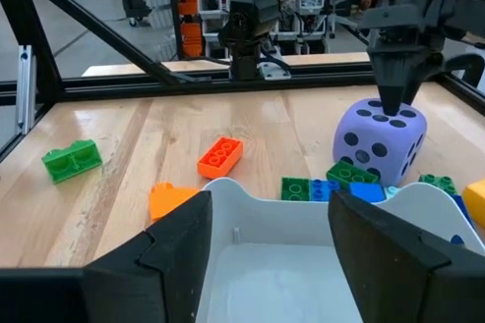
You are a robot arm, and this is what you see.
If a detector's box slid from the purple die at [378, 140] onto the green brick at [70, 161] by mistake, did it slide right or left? left
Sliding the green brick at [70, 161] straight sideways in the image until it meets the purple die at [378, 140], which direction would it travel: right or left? right
